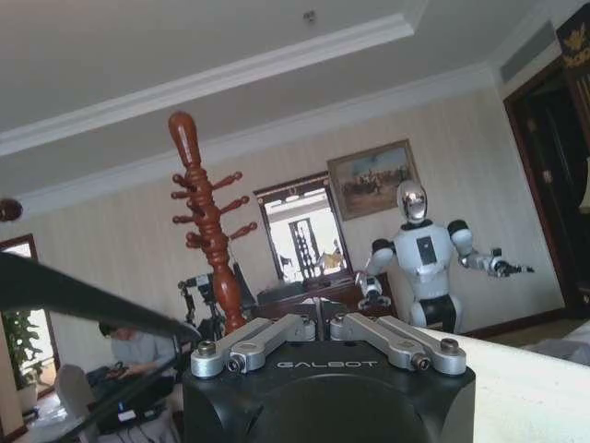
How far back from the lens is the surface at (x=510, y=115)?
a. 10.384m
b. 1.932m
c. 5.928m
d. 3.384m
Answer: d
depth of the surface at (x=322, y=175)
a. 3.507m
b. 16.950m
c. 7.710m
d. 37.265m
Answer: a
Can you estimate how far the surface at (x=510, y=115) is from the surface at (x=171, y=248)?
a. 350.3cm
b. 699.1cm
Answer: a
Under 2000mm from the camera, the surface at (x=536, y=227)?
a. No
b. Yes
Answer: a
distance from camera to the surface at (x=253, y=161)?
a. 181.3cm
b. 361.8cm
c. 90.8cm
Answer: b
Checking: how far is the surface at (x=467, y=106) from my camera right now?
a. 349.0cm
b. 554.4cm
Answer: a
